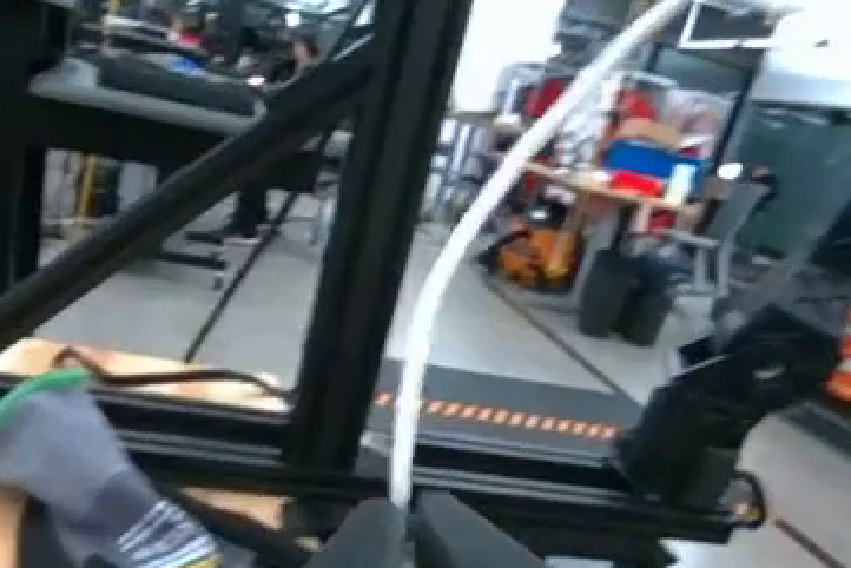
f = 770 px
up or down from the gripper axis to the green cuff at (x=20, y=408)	down
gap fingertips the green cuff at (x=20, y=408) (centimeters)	27.7
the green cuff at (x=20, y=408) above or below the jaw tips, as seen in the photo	above
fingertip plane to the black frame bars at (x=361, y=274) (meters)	0.275
